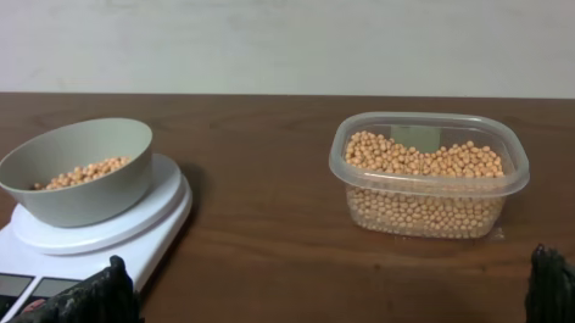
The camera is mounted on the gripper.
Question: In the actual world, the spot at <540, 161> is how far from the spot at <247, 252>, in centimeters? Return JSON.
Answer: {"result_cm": 33}

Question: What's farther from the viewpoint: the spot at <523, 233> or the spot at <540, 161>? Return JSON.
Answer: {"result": "spot at <540, 161>"}

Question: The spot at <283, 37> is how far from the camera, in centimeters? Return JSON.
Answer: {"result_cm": 58}

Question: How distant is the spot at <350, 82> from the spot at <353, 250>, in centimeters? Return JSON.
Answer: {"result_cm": 33}

